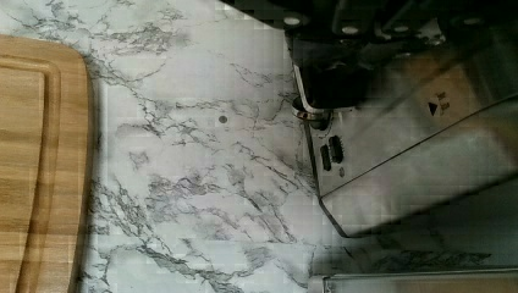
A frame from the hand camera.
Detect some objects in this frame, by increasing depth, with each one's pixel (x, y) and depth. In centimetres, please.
1. silver metal appliance: [434, 128]; 14.3 cm
2. wooden cutting board: [45, 128]; 22.9 cm

